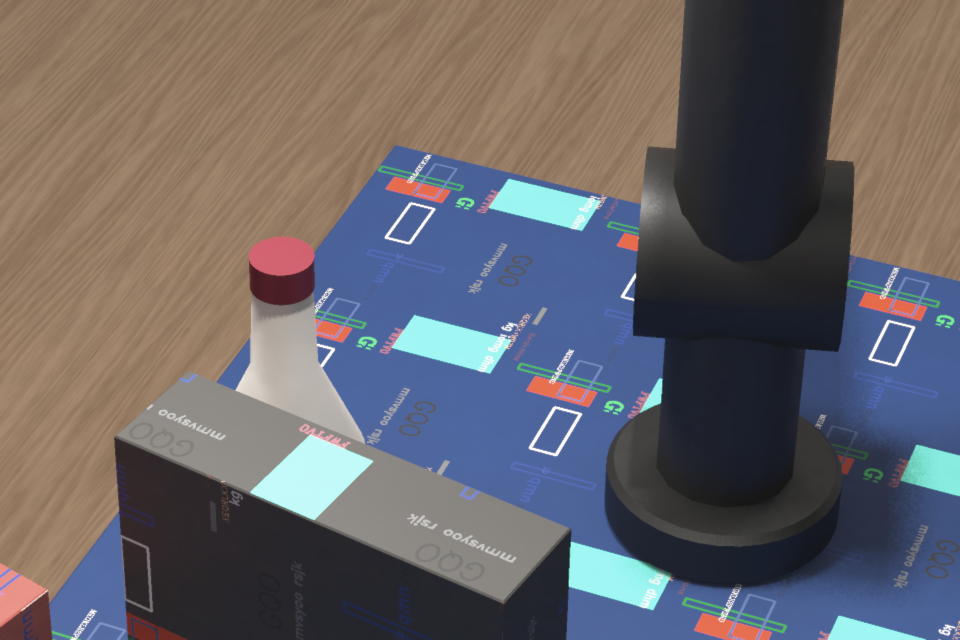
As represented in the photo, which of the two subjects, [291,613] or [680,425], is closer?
[291,613]

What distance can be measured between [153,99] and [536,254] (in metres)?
1.32

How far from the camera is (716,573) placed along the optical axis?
1707 millimetres

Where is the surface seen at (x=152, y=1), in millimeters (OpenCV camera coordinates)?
(-349, -339, 3359)

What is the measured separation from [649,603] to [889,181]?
1.48 meters

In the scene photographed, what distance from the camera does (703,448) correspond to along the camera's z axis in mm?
1694

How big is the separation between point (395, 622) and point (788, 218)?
1.213 ft

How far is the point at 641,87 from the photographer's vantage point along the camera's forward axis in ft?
10.64

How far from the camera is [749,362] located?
1.65 meters

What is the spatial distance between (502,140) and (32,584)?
1785 millimetres

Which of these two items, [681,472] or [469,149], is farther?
[469,149]

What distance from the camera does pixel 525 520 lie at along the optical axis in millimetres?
1324

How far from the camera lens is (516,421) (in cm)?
182.5

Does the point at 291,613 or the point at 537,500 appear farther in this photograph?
the point at 537,500

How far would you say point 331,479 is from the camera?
1.34 meters

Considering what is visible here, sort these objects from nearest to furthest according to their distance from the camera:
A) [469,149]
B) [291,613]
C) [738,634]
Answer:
[291,613]
[738,634]
[469,149]

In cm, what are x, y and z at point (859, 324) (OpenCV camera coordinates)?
(22.9, 0.3, 190.4)

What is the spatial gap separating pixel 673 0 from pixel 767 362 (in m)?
1.76

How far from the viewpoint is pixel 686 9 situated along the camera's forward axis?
59.85 inches

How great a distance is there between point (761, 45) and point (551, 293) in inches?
17.95

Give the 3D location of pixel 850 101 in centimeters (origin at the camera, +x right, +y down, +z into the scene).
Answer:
(37.9, -22.4, 322.9)

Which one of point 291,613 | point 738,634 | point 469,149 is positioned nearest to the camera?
point 291,613

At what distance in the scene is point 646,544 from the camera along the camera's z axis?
1.72 meters
